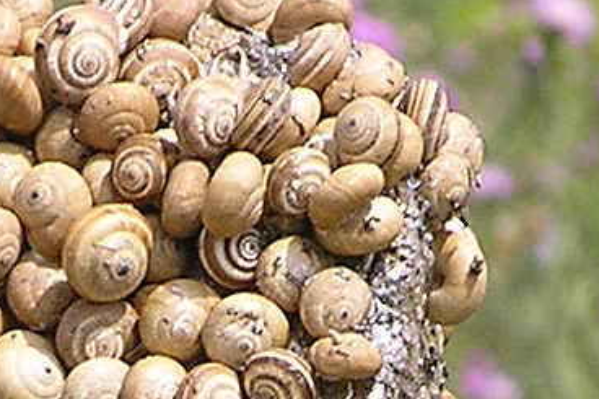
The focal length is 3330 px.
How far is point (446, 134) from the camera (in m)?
0.60
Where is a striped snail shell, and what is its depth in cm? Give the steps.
Location: (77, 52)
Edge pixels: (54, 101), (98, 8)
Size in the image = √((98 - 54)² + (101 - 8)²) = 103 px
Real size ≈ 1.8 cm
Depth = focal length · real size / size in the image = 3330 · 1.8 / 103 = 58.2 cm
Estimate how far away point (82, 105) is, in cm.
59.7
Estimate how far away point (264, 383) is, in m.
0.57
